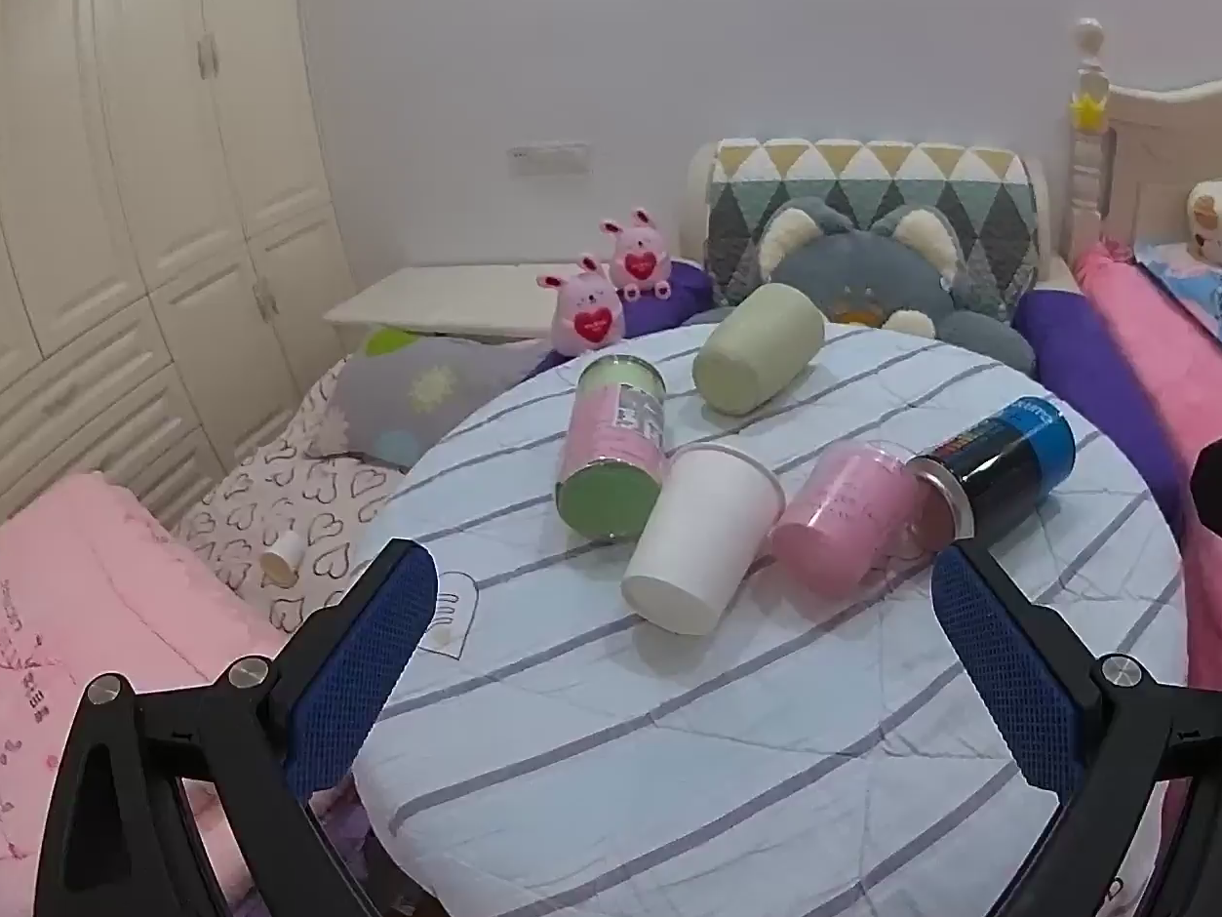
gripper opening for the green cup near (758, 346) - 8 cm
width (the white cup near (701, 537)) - 6 cm
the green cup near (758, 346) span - 12 cm
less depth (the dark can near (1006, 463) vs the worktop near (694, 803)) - the worktop
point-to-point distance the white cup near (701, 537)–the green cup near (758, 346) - 20 cm
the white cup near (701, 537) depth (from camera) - 29 cm
